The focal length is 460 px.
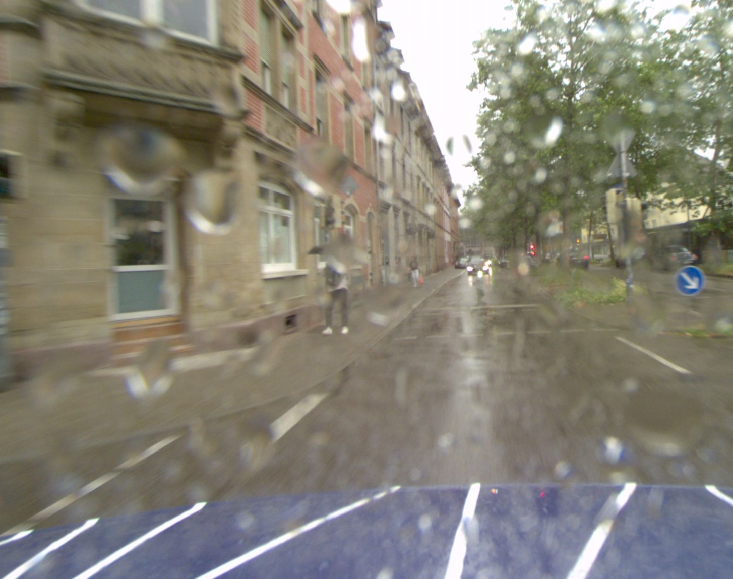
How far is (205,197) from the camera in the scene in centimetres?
822

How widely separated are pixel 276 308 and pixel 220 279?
1.70m

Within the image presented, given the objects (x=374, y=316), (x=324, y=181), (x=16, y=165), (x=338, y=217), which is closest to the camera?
(x=16, y=165)

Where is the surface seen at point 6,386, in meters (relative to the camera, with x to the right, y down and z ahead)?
(-4.32, 1.16, 7.19)

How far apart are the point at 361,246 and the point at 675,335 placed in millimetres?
10963

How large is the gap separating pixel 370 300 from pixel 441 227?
3204cm

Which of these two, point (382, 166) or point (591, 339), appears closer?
point (591, 339)

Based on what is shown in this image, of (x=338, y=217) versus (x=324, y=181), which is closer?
(x=338, y=217)

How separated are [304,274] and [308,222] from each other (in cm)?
127

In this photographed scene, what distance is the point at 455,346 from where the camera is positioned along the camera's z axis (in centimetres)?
883

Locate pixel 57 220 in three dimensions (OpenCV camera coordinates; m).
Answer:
(-3.95, -0.97, 7.31)

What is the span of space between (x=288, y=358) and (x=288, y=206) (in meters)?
4.19

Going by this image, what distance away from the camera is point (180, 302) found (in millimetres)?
8322

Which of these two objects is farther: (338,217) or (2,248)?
(338,217)

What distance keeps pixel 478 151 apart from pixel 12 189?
26.1 metres

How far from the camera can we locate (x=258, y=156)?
917 centimetres

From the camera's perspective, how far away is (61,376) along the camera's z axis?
7388 millimetres

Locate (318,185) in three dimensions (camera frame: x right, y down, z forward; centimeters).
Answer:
(-110, -278, 1262)

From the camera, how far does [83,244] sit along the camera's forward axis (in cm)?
746

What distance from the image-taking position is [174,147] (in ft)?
26.0

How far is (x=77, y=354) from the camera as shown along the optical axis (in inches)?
295

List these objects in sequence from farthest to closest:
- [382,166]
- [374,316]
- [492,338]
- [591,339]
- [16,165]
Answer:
[382,166]
[374,316]
[492,338]
[591,339]
[16,165]

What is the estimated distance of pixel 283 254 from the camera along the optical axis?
11320 mm
